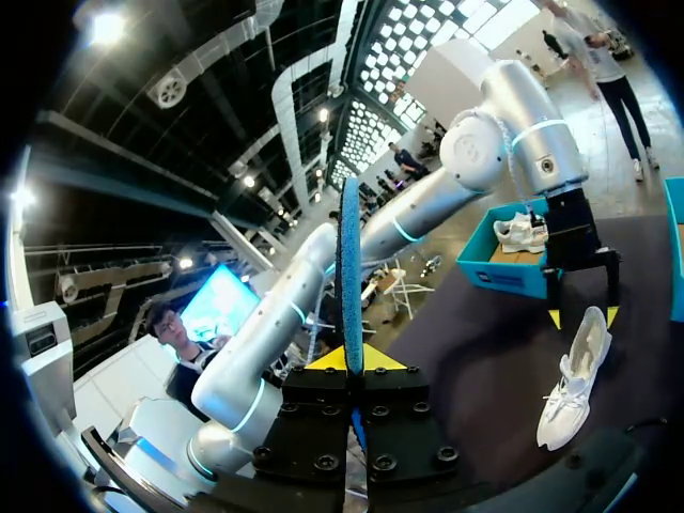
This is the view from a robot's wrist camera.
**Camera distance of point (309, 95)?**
It's roughly 5.14 metres from the lens.

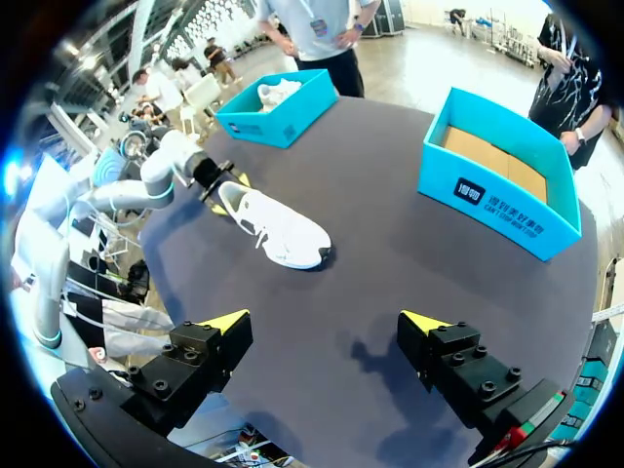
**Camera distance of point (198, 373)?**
It's roughly 0.05 metres from the lens.

